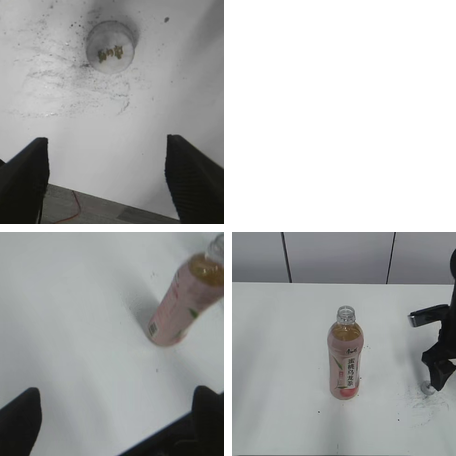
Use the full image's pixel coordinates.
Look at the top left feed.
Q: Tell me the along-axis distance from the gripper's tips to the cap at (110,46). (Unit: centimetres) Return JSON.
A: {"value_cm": 3.6}
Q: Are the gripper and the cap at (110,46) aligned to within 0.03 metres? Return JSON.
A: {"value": false}
